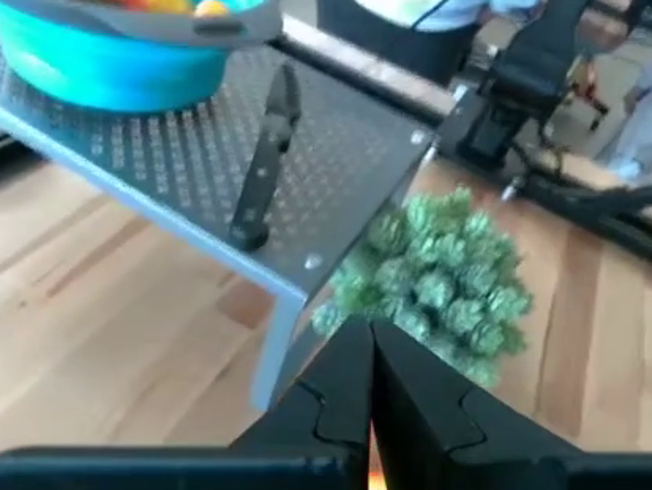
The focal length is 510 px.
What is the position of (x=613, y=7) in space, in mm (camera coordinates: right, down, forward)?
(818, -676, 1477)

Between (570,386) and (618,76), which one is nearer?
(570,386)

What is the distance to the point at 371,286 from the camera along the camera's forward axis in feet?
1.036

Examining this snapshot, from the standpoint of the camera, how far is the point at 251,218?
272mm

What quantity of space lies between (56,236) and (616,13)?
63.02 inches

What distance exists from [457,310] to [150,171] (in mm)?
195

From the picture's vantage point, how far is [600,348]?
1.597 feet

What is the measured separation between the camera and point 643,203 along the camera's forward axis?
586mm

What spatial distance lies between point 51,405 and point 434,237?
0.265m

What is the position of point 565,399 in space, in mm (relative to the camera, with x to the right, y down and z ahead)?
(203, 130, 431)

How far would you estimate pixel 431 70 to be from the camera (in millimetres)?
904

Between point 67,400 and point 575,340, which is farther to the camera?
point 575,340

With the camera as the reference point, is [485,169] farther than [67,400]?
Yes

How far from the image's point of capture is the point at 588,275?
1.847ft

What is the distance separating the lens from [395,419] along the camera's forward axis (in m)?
0.079

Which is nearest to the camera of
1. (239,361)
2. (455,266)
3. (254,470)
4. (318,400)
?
(254,470)

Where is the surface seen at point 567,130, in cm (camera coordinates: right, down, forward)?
(128.6, -60.9, 275.4)

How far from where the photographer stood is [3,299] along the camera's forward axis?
0.360 meters

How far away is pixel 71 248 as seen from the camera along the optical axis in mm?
407

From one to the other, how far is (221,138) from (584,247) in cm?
46.3

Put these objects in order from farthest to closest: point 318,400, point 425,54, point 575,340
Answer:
point 425,54 → point 575,340 → point 318,400

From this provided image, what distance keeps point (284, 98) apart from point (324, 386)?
33.1 cm

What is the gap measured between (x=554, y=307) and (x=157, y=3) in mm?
443
